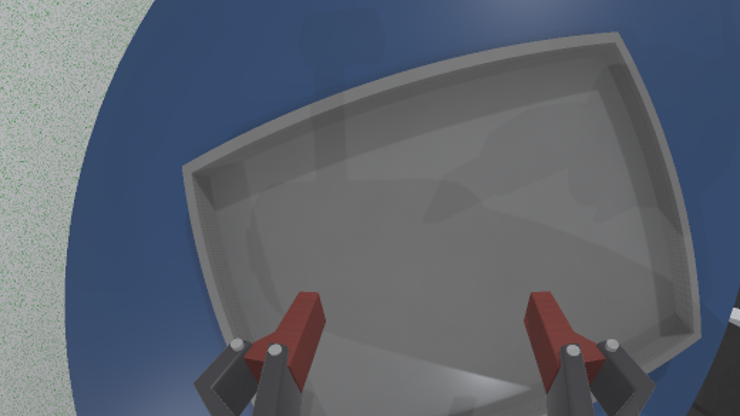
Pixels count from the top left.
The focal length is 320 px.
Question: In a straight line, how far is the tray near [453, 235] from the fingertips? (Unit: m) Answer in JSON.
Answer: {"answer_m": 0.051}

Question: In a straight line, how far is the spot at pixel [74, 319] from the fingertips? (Unit: m) Answer in JSON.
Answer: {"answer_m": 0.367}

Question: In a straight line, how far is the spot at pixel [722, 161] from the fingertips? (Unit: m) Answer in JSON.
Answer: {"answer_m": 0.244}

